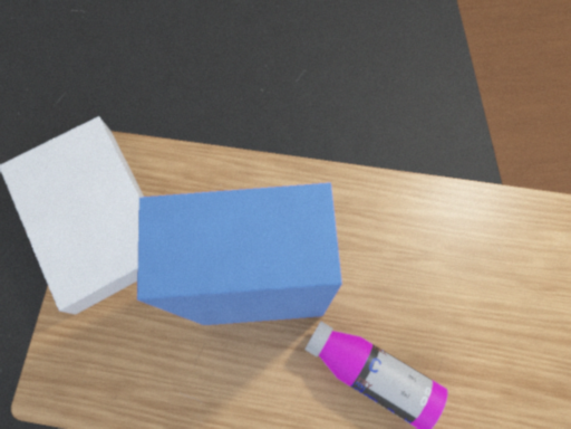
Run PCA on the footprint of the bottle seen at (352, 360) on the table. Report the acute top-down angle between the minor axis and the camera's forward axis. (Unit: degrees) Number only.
31
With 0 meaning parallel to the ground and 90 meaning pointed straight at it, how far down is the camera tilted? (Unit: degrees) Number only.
73
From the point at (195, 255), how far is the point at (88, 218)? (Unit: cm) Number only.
23.8
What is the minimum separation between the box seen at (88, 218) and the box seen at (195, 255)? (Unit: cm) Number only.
2.8
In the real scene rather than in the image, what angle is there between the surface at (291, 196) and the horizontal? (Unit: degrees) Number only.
0
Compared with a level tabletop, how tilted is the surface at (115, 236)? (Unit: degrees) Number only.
0
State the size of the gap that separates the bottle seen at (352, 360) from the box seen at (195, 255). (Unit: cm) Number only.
0.6
